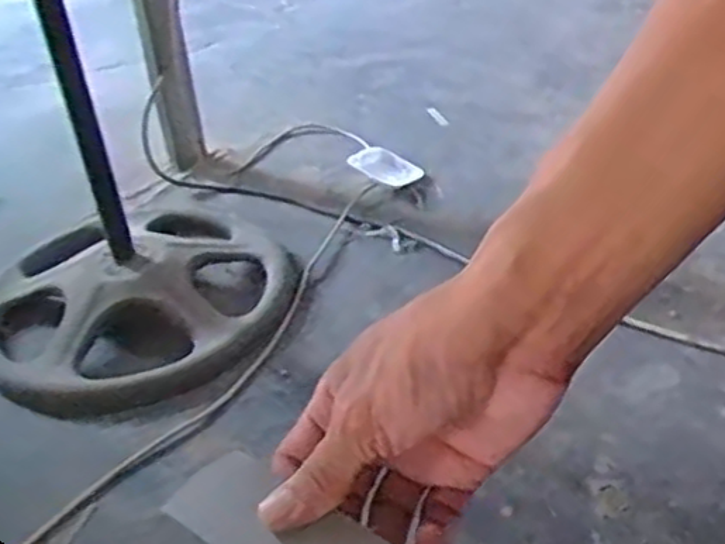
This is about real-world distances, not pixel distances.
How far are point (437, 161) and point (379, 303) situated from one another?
396 millimetres

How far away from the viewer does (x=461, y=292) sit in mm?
306

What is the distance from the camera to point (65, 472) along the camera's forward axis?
102.6 cm

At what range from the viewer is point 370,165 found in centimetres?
157.2

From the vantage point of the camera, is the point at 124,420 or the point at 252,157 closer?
the point at 124,420

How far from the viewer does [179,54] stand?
159.0 centimetres

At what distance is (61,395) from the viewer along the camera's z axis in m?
1.137

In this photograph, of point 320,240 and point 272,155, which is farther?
point 272,155

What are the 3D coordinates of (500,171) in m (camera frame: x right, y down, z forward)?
(0.276, -0.201, 1.649)

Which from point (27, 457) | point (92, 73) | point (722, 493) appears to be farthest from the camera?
point (92, 73)

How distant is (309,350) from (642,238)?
3.056 ft

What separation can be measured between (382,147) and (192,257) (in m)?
0.495

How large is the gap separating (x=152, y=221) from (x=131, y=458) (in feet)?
1.713

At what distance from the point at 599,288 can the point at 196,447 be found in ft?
2.854

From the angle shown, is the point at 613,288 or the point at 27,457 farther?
the point at 27,457

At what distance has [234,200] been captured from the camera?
1.573 m

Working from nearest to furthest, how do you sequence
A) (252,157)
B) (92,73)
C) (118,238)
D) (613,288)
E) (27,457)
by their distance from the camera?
(613,288) → (27,457) → (118,238) → (252,157) → (92,73)

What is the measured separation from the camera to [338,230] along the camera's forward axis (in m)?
1.449

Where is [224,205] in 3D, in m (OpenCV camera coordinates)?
(-0.256, -0.124, 1.559)

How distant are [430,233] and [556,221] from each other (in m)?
1.188

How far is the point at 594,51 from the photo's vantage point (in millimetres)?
2070

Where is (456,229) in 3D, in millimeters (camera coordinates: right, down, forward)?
(172, -78, 1506)

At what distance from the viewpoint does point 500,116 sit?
1.779 metres
